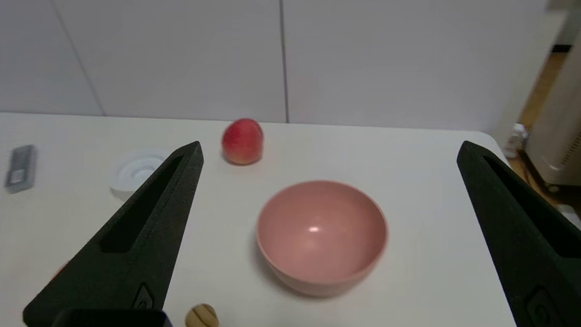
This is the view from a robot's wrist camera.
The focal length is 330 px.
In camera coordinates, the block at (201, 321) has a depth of 0.351 m.
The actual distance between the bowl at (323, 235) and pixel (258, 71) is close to 0.338 m.
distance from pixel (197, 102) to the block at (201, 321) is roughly 0.450 m
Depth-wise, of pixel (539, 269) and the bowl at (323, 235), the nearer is pixel (539, 269).
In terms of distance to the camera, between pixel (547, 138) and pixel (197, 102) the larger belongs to pixel (547, 138).
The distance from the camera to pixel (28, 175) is 0.565 m.
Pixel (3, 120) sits 0.735 m from the camera.
